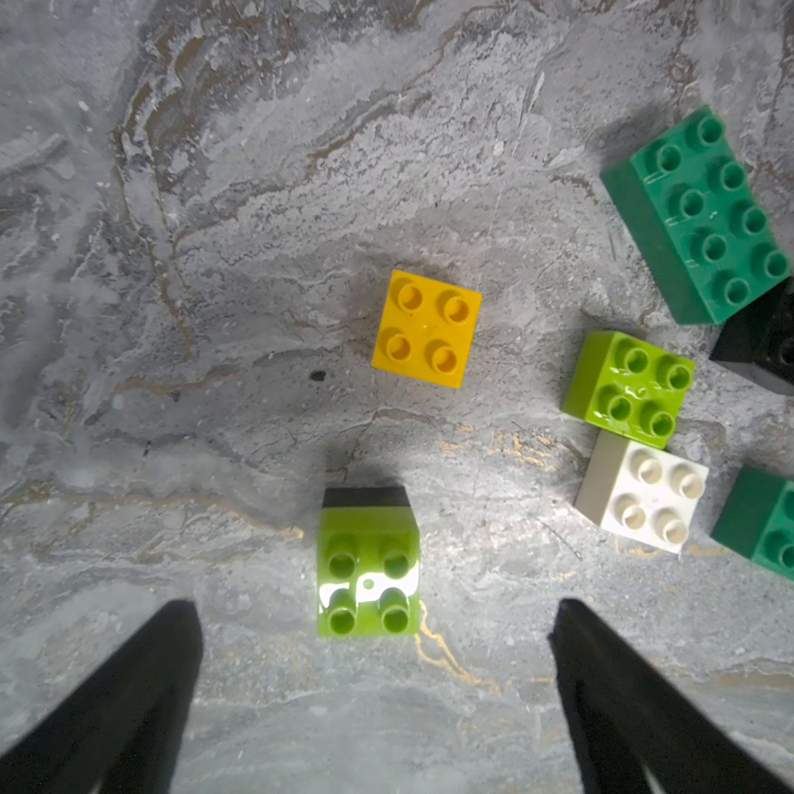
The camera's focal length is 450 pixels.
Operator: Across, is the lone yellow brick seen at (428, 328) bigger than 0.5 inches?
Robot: yes
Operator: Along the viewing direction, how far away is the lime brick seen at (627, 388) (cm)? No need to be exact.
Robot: 16
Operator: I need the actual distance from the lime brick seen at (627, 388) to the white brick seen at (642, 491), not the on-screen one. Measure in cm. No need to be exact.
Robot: 4
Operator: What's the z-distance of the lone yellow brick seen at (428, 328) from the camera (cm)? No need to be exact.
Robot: 15
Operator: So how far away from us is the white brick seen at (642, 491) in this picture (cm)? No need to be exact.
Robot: 16
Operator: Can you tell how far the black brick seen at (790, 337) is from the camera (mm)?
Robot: 155
